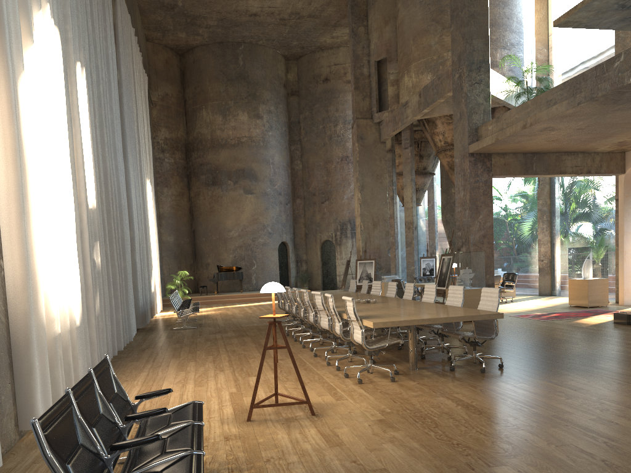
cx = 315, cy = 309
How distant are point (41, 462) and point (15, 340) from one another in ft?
3.92

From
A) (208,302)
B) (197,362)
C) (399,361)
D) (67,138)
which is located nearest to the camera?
(67,138)

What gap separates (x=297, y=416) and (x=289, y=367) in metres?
2.51

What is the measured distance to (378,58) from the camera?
18766mm

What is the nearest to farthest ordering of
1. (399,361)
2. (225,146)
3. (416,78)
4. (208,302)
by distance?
(399,361) → (416,78) → (208,302) → (225,146)

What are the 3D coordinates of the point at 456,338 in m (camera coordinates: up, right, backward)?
(-0.51, 2.51, -9.64)

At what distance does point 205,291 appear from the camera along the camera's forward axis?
2583 centimetres

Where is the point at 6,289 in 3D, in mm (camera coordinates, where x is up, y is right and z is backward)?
(174, -2703, -4737)

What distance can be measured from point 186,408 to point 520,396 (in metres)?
3.35

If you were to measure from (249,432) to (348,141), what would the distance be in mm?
23010

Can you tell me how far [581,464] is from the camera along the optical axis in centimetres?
365

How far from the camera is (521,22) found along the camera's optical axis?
15834 mm

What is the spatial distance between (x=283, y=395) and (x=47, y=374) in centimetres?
226

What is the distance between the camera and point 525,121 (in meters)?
10.4

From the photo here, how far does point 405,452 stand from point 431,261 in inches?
763

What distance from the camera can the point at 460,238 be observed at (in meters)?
13.3

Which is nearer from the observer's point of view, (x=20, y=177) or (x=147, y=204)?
(x=20, y=177)

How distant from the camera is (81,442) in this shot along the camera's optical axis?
278cm

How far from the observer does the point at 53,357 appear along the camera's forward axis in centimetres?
540

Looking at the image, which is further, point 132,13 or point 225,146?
point 225,146

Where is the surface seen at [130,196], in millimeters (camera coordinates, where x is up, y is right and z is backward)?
(2742, -4454, -13070)

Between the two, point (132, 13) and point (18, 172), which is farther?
point (132, 13)

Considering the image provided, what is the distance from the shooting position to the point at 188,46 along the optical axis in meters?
24.5
